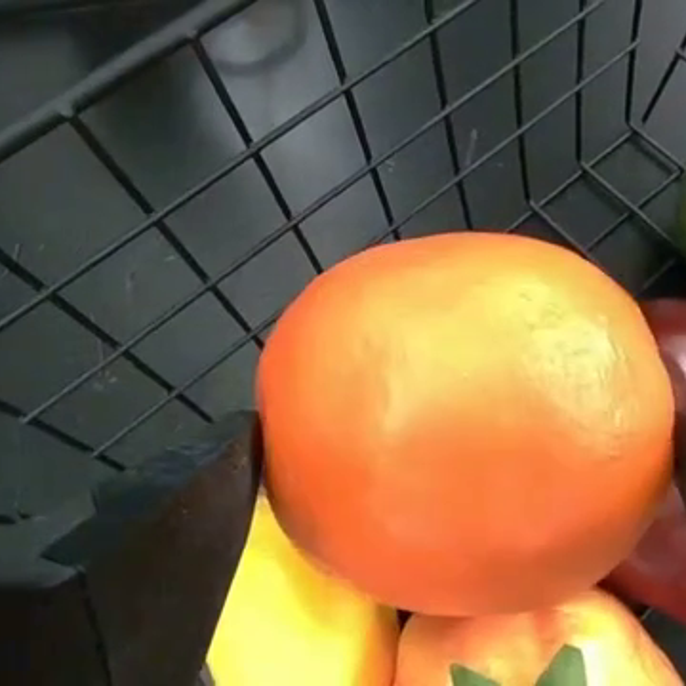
Judging by the wrist camera, the tool tip reaches alignment with the round orange fruit at x=465, y=420 by moving up.
The lateral shift required before the jaws line up with the round orange fruit at x=465, y=420 is 0.005 metres to the left.
